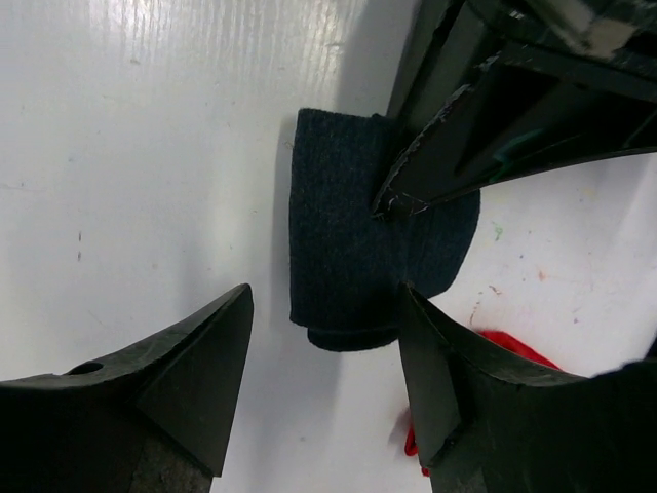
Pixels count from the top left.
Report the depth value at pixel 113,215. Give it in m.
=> 0.154 metres
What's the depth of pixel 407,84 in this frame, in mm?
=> 135 millimetres
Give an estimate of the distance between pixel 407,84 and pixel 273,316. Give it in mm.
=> 112 millimetres
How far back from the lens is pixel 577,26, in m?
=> 0.074 metres
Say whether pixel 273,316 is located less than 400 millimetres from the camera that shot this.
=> yep
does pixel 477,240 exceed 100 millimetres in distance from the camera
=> yep
